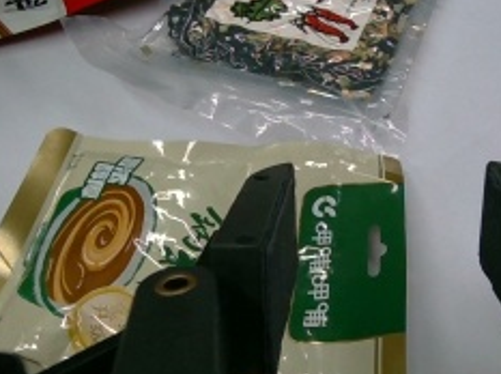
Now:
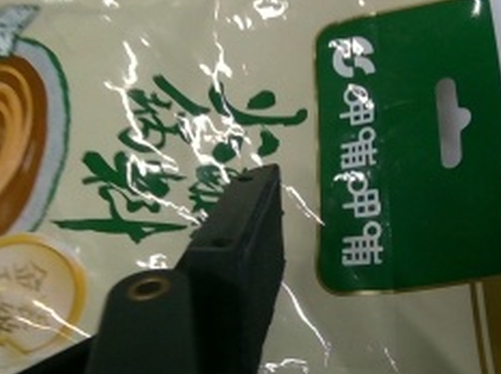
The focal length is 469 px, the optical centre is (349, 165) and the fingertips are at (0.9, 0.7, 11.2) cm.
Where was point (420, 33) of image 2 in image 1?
[364, 198]
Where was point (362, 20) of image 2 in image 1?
[332, 187]
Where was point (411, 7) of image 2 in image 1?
[361, 184]
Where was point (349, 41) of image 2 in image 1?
[323, 198]
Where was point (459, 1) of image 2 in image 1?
[386, 184]
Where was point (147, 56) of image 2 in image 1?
[204, 194]
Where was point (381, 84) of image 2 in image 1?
[338, 224]
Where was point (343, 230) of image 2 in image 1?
[306, 306]
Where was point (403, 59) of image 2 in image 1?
[352, 211]
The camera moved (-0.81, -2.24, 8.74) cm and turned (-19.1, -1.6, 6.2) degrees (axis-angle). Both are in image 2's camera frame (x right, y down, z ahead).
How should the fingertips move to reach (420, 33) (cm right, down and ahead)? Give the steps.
Same point in image 1: (364, 198)
Lens distortion: small
With the camera's turn undone = (364, 198) rotated by (19.1, 1.6, -6.2) degrees = (373, 36)
Disparity in x = 373 - 420 = -47 px
Pixels from centre = 373 - 349 = 24 px
Depth = (focal length · move right - pixels from centre · move ahead) / disparity = (469 · (-0.81) - 24 · 8.74) / (-47) = (-379.89 - 209.76) / (-47) = -589.65 / (-47) = 12.5 cm
Right of the camera = (x - centre x) · depth / focal length = (420 - 349) · 12.5 / 469 = 1.9 cm
Down from the camera = (y - centre y) · depth / focal length = (33 - 165) · 12.5 / 469 = -3.5 cm
Offset = (right, down, depth) - fingertips = (1.9, -3.5, 12.5) - (0.9, 0.7, 11.2) = (1.0, -4.2, 1.3) cm
Would the fingertips close on that exact spot? no
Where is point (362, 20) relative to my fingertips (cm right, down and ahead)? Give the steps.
Same point in image 1: (332, 187)
Lens distortion: small
With the camera's turn undone = (332, 187) rotated by (19.1, 1.6, -6.2) degrees = (339, 28)
Disparity in x = 339 - 362 = -23 px
Pixels from centre = 339 - 349 = -10 px
Depth = (focal length · move right - pixels from centre · move ahead) / disparity = (469 · (-0.81) - (-10) · 8.74) / (-23) = (-379.89 - (-87.4)) / (-23) = -292.49 / (-23) = 12.7 cm
Right of the camera = (x - centre x) · depth / focal length = (362 - 349) · 12.7 / 469 = 0.4 cm
Down from the camera = (y - centre y) · depth / focal length = (20 - 165) · 12.7 / 469 = -3.9 cm
Offset = (right, down, depth) - fingertips = (0.4, -3.9, 12.7) - (0.9, 0.7, 11.2) = (-0.5, -4.6, 1.5) cm
Would the fingertips close on that exact spot? no
